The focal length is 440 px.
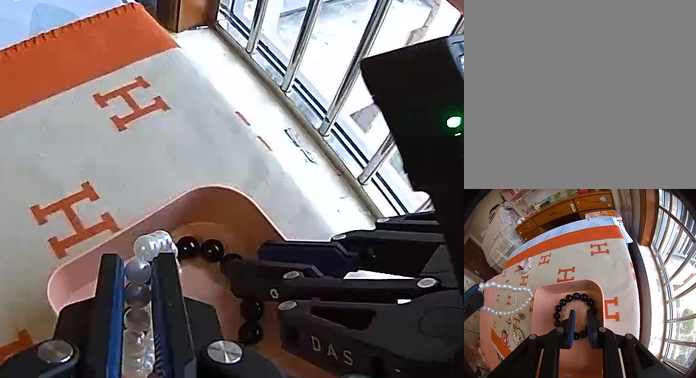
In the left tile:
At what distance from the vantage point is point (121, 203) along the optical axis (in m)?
0.291

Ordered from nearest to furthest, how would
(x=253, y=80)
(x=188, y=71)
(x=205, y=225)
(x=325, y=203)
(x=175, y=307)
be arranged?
1. (x=175, y=307)
2. (x=205, y=225)
3. (x=188, y=71)
4. (x=325, y=203)
5. (x=253, y=80)

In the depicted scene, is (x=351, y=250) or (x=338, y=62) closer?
(x=351, y=250)

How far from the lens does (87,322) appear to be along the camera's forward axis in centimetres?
8.6

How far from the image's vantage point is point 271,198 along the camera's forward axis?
0.315m

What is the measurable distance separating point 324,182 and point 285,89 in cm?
20.2

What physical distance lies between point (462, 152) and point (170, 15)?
0.877 meters

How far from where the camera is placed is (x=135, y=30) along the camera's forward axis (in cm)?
37.9

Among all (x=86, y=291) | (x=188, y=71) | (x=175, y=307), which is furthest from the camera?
(x=188, y=71)

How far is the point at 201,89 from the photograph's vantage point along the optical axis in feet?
1.165

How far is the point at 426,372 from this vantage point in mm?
106

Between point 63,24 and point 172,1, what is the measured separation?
530 mm

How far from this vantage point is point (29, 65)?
1.106 feet

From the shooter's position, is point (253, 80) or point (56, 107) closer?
point (56, 107)

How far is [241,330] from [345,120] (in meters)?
0.585

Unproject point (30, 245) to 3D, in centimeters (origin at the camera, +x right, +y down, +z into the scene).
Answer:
(-13.1, 3.9, 26.3)

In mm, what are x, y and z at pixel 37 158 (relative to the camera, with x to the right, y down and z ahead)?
(-141, -22, 295)

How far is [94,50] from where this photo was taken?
14.06 inches

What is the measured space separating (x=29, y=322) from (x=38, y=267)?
3.7 cm

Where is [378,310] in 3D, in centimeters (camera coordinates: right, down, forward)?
(5.0, 4.0, 13.5)

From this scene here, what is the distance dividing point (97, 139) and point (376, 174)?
564mm

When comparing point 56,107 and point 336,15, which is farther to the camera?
point 336,15

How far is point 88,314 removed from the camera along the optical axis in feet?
0.291
